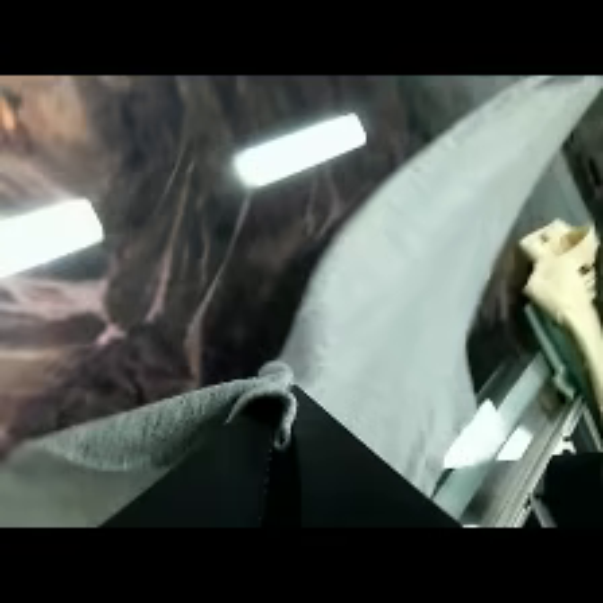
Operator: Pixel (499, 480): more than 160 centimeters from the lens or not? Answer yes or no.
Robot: no
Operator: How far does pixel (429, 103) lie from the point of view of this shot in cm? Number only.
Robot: 87.1
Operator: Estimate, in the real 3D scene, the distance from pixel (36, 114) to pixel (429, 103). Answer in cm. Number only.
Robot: 55.8
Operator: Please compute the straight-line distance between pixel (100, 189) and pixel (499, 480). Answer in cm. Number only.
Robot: 56.9
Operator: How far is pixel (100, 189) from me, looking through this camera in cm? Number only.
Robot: 51.2
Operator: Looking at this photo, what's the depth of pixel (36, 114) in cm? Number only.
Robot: 48.9
